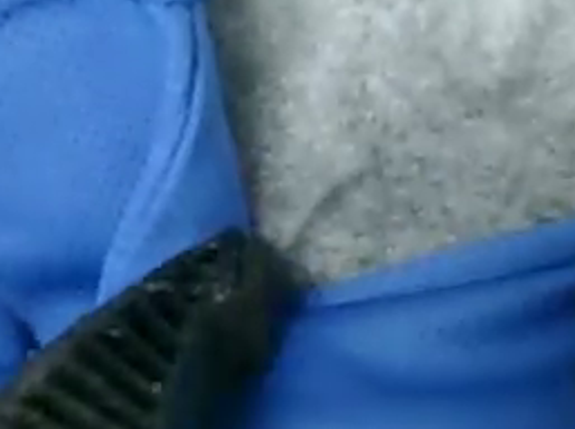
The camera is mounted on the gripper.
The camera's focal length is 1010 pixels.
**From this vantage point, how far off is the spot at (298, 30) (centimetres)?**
about 11.4 cm

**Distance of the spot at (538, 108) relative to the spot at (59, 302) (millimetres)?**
about 61 mm

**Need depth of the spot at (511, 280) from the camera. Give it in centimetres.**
about 12.0 cm

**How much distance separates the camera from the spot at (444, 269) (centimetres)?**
about 12.3 cm

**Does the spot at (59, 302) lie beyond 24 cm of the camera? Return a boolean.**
false

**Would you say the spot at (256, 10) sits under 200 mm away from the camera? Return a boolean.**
true

